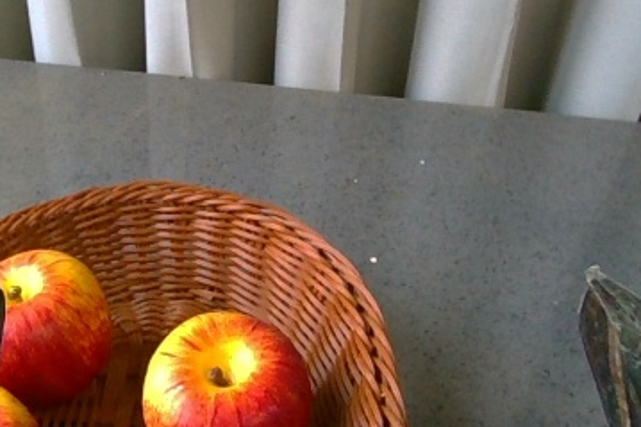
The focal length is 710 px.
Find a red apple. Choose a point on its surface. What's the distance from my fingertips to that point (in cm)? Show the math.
Where the fingertips would meet: pixel (282, 294), depth ≈ 10.2 cm
Red apple: pixel (227, 393), depth ≈ 28.3 cm
Forward = object depth − fingertip depth = 28.3 − 10.2 = 18.1 cm
Right of the fingertips ≈ -0.6 cm
Down from the fingertips ≈ 7.8 cm
Straight-line distance = √(forward² + right² + down²) = √(18.1² + (-0.6)² + 7.8²) = 19.7 cm
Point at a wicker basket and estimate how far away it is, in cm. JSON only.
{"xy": [175, 251], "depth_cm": 41.9}
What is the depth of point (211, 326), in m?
0.308
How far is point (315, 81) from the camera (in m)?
0.682
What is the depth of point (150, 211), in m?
0.417
